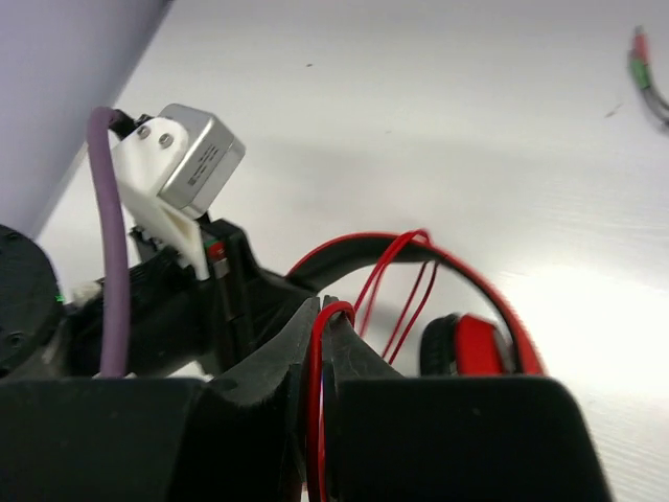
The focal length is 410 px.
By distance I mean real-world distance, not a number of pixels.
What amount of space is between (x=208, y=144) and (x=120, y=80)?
1.997 feet

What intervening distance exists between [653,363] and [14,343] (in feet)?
1.269

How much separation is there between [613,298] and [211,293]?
1.026ft

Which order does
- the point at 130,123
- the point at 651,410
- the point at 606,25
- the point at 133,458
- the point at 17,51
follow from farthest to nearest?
the point at 17,51 → the point at 606,25 → the point at 651,410 → the point at 130,123 → the point at 133,458

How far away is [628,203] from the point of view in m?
0.352

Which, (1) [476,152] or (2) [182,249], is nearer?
(2) [182,249]

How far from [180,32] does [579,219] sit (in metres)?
0.615

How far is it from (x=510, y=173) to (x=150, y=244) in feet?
1.067

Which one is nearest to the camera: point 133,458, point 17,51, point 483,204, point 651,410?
point 133,458

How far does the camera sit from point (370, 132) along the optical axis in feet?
1.506

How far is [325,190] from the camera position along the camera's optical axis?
449 mm

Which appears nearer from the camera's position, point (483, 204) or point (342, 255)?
point (342, 255)

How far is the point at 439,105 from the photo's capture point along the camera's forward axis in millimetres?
445

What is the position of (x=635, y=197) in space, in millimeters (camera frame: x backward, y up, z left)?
(-352, 49, -257)

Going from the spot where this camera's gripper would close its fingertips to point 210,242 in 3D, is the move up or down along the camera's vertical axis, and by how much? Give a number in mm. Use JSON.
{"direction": "up", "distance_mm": 25}

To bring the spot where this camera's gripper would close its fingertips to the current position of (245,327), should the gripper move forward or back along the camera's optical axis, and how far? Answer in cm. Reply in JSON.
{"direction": "forward", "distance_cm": 7.5}

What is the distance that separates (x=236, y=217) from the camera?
47.1 centimetres

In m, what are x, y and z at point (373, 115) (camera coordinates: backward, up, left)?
(-0.466, 0.156, -0.042)

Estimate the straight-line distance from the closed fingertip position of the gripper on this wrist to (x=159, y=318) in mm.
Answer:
92

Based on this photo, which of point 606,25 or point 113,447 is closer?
point 113,447

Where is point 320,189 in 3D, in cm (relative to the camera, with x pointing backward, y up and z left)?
(-45.1, 7.0, 1.8)

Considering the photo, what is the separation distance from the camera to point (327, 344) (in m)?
0.098

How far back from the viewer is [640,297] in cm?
32.5

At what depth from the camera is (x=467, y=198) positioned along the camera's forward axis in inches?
15.65

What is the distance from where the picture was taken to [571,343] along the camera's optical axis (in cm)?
32.8

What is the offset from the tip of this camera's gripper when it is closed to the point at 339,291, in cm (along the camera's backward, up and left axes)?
(-25.3, -1.7, -0.8)

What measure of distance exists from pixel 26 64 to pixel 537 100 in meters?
0.654
